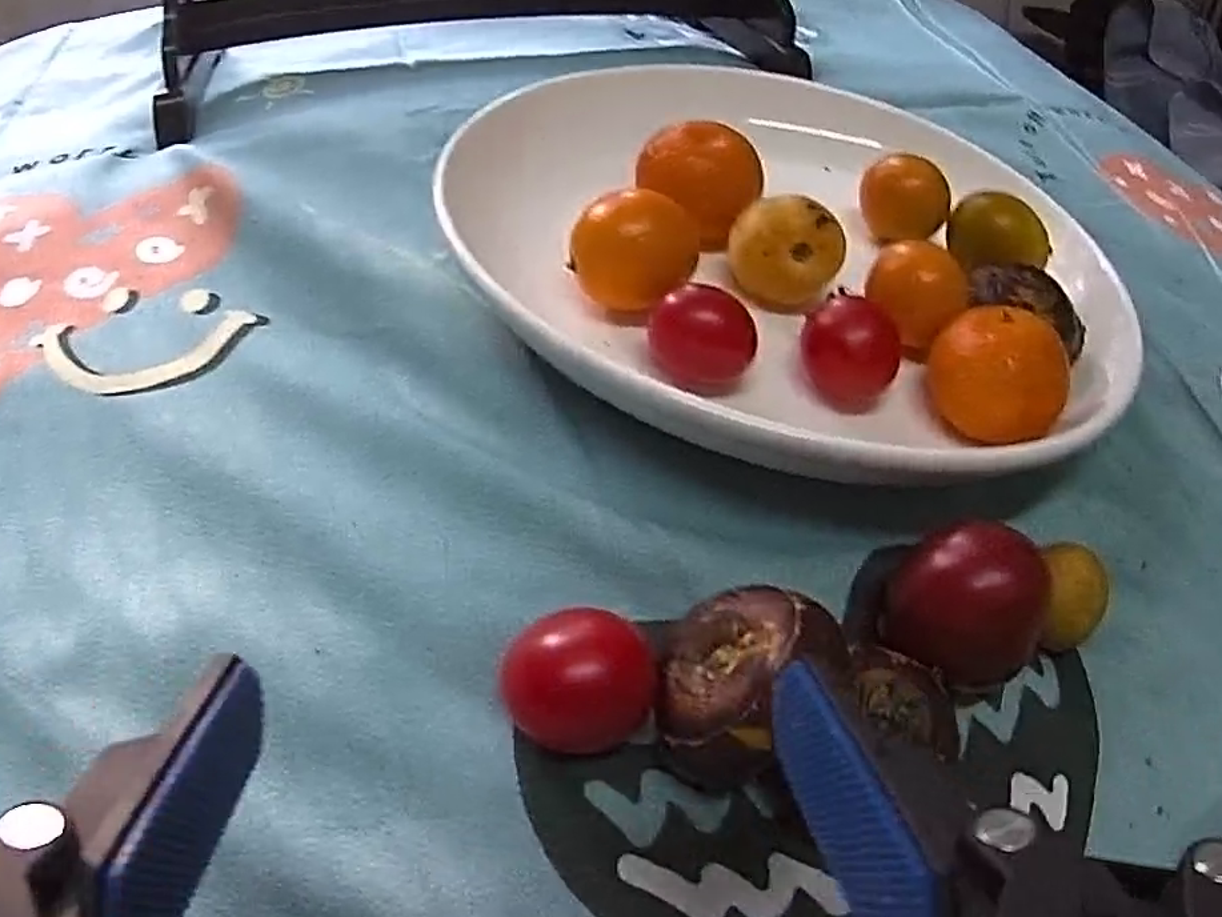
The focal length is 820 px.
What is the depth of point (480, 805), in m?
0.154
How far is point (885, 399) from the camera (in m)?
0.229
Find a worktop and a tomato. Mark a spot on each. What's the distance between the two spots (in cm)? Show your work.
Worktop: at (317, 468), depth ≈ 21.3 cm
Tomato: at (577, 677), depth ≈ 15.0 cm
Gap across the image ≈ 7.4 cm
Depth gap = 21.3 − 15.0 = 6.3 cm
Straight-line distance = √(gap across the image² + depth gap²) = √(7.4² + 6.3²) = 9.7 cm
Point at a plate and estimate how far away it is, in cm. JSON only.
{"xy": [517, 241], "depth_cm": 27.3}
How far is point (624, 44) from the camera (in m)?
0.468
